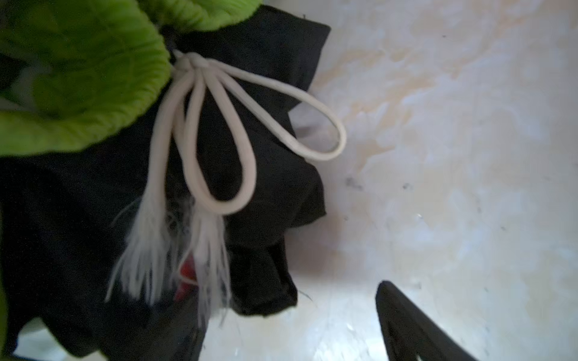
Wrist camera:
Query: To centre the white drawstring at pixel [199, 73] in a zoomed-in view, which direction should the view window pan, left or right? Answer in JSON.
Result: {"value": "left"}
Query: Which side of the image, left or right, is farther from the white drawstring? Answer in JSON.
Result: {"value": "right"}
